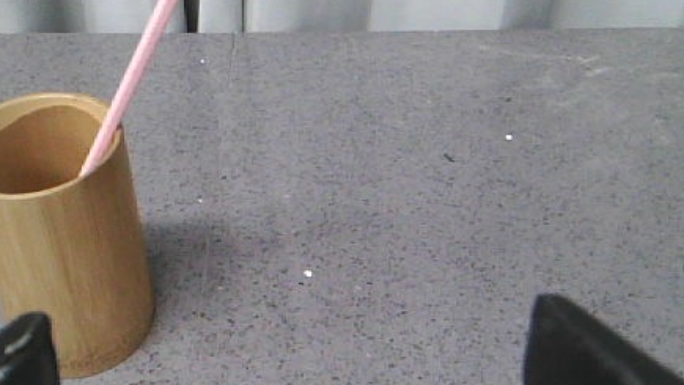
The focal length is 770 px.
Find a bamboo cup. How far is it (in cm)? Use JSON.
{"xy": [58, 238], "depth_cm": 34.8}
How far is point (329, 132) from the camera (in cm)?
58.6
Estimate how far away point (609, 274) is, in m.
0.47
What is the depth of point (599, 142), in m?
0.57
